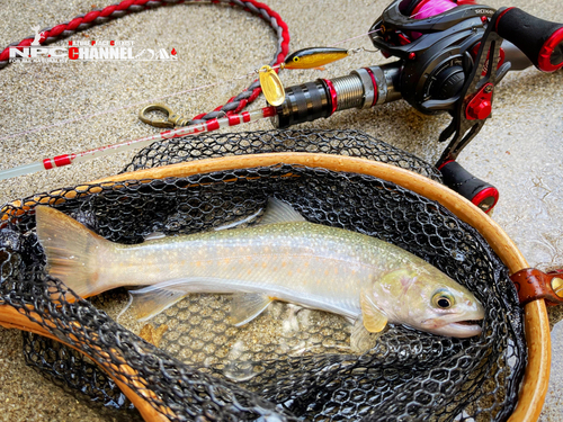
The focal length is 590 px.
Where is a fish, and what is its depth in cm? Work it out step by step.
Position in the image: (266, 272)
Opposite edges: (39, 242), (482, 306)
Span in pixels = √((482 - 39)² + (306 - 242)²) = 448 px
Actual span ≈ 23.8 cm
Depth = focal length · actual span / span in pixels = 590 · 23.8 / 448 = 31.3 cm
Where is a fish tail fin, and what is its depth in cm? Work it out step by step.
Position in the image: (71, 251)
Opposite edges: (42, 206), (98, 293)
Span in pixels = √((98 - 42)² + (293 - 206)²) = 103 px
Actual span ≈ 5.2 cm
Depth = focal length · actual span / span in pixels = 590 · 5.2 / 103 = 29.8 cm
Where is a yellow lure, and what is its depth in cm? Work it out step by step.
Position in the image: (314, 57)
Opposite edges: (284, 63), (349, 52)
Span in pixels = √((349 - 284)² + (63 - 52)²) = 66 px
Actual span ≈ 4.0 cm
Depth = focal length · actual span / span in pixels = 590 · 4.0 / 66 = 35.8 cm
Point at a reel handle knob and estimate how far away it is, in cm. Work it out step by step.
Position in the image: (468, 186)
Opposite edges: (439, 165), (496, 204)
Span in pixels = √((496 - 439)² + (204 - 165)²) = 69 px
Actual span ≈ 4.0 cm
Depth = focal length · actual span / span in pixels = 590 · 4.0 / 69 = 34.2 cm
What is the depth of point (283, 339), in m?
0.318
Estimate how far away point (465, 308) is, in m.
0.290
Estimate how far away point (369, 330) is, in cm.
30.1
